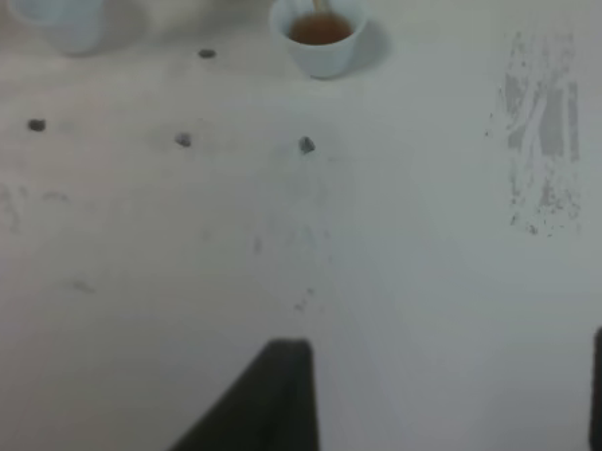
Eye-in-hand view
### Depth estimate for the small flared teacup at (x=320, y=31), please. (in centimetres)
About 50.7 cm

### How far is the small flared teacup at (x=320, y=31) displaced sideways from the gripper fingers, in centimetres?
Left 5.3 cm

